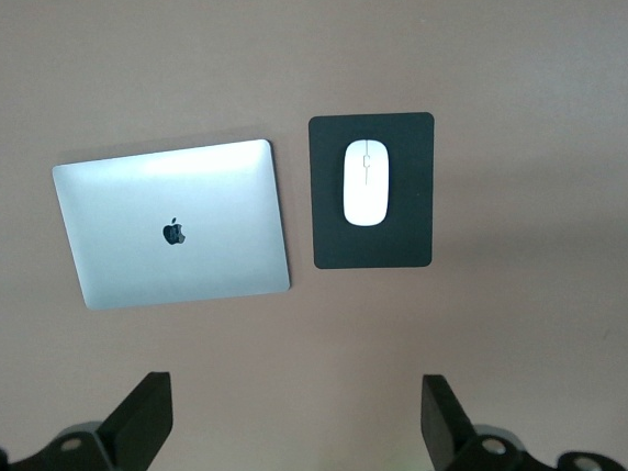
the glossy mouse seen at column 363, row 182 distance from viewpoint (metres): 0.55
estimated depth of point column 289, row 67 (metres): 0.55
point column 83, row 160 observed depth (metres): 0.59
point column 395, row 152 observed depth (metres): 0.56
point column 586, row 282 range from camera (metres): 0.59
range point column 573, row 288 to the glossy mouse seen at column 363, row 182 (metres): 0.34
